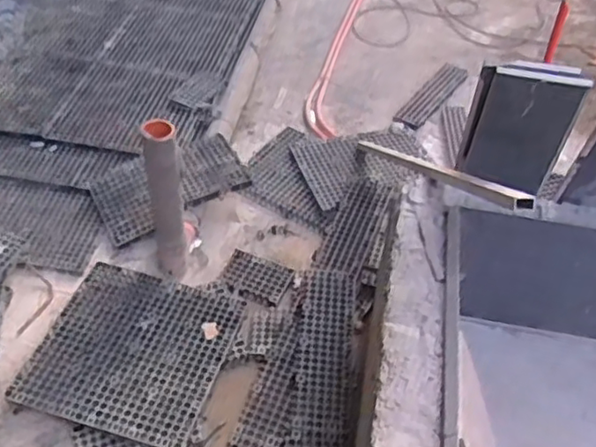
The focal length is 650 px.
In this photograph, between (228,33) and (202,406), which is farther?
(228,33)

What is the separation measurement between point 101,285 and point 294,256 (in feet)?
1.957

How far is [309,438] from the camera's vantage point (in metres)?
1.592

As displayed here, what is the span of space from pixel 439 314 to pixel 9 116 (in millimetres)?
1777

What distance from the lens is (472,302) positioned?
1.666 meters

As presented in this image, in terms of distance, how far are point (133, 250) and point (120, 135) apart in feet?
1.666

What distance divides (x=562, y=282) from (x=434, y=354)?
503mm

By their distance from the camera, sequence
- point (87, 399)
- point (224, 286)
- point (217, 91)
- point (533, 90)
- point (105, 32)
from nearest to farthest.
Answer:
point (533, 90) < point (87, 399) < point (224, 286) < point (217, 91) < point (105, 32)

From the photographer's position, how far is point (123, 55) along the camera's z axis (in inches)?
103.31

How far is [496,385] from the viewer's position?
153.9 cm

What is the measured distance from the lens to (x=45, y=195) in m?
2.147

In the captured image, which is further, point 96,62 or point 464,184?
point 96,62

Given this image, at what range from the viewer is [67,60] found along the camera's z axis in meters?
2.570

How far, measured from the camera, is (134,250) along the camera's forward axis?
6.708 ft

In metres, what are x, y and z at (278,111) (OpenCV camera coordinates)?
(-0.080, -0.455, 2.658)

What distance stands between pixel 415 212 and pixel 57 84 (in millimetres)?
1646

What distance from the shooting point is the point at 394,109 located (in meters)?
2.601

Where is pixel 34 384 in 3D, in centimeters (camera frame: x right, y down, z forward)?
(-67.9, 41.7, 165.8)

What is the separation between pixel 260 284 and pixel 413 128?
3.013 feet

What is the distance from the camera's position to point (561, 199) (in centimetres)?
151.3

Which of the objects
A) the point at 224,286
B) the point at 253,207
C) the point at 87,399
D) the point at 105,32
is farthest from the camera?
the point at 105,32

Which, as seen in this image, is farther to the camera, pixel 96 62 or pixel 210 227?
pixel 96 62

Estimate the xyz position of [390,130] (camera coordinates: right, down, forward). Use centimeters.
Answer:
(34.6, -34.6, 243.5)
